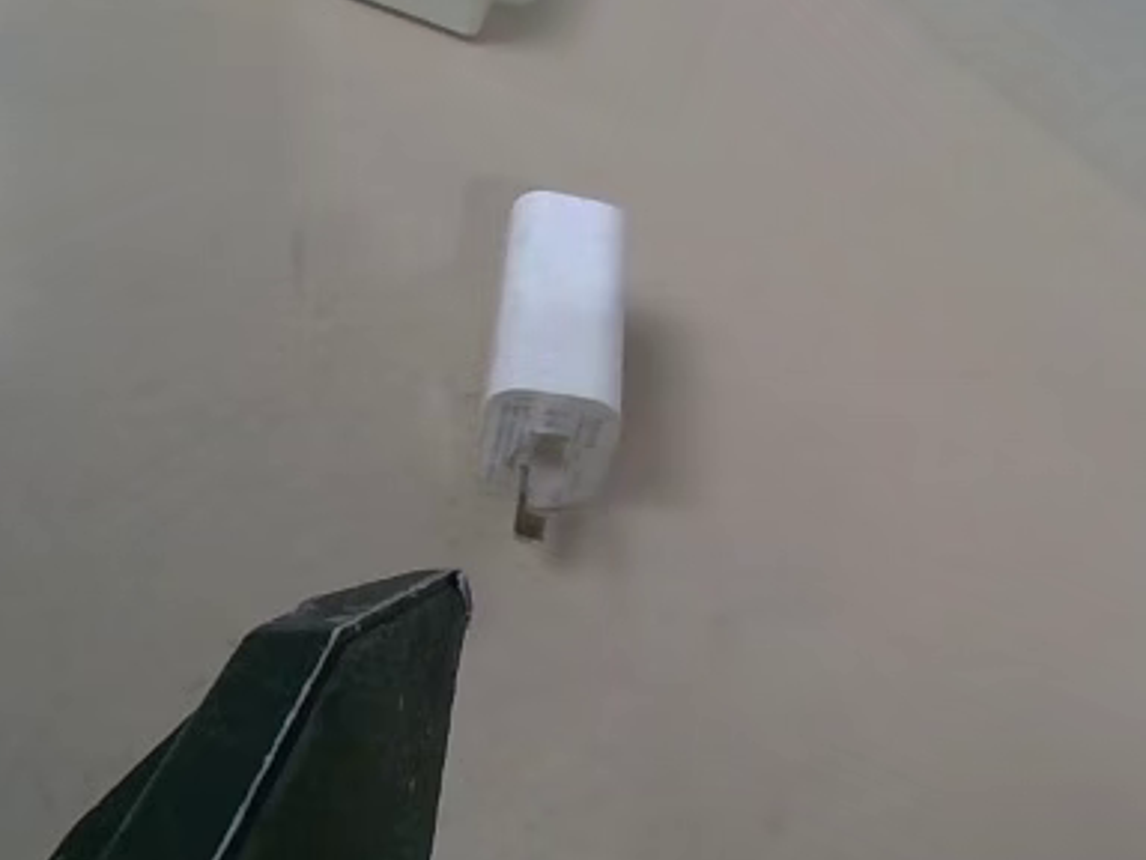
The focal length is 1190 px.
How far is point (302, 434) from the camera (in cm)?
21.9
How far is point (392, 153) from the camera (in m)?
0.260
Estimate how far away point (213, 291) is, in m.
0.227
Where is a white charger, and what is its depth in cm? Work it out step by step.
Pixel: (550, 419)
Opposite edges: (542, 540), (569, 195)
Span in the image = √((569 - 542)² + (540 - 195)²) = 346 px
True span ≈ 6.8 cm
Depth = focal length · true span / span in the image = 1190 · 6.8 / 346 = 23.4 cm
